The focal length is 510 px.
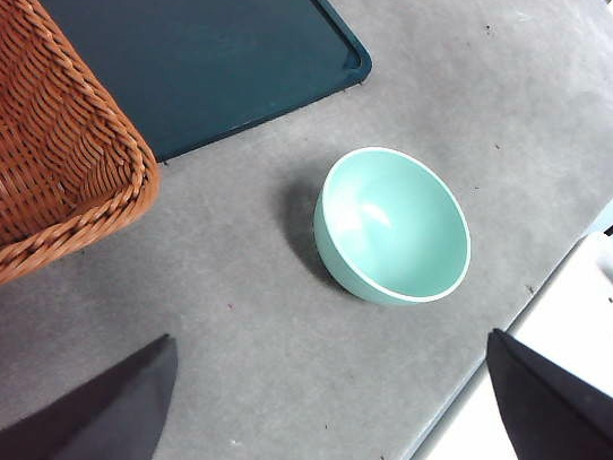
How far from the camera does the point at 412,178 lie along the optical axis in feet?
1.289

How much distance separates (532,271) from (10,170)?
16.57 inches

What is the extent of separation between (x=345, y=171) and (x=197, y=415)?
0.190 metres

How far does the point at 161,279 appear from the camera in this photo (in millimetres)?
326

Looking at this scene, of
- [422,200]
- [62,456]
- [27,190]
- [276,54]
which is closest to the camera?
[62,456]

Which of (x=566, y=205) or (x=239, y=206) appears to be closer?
(x=239, y=206)

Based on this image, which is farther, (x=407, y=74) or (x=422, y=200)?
(x=407, y=74)

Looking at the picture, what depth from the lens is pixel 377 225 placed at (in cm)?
41.6

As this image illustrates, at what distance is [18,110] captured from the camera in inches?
12.52

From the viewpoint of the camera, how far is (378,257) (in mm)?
403

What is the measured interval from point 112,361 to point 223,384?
6.4 cm

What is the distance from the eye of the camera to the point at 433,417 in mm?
362

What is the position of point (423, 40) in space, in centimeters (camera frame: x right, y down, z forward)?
(13.0, -21.1, 56.3)

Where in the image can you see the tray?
(191, 46)

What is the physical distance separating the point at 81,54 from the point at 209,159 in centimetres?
11.3

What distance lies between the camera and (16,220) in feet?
0.978

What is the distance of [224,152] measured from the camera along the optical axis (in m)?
0.388

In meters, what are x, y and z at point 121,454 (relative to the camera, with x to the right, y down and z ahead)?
(-0.034, 0.042, 0.099)

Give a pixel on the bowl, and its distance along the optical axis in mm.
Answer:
(394, 226), 413 mm
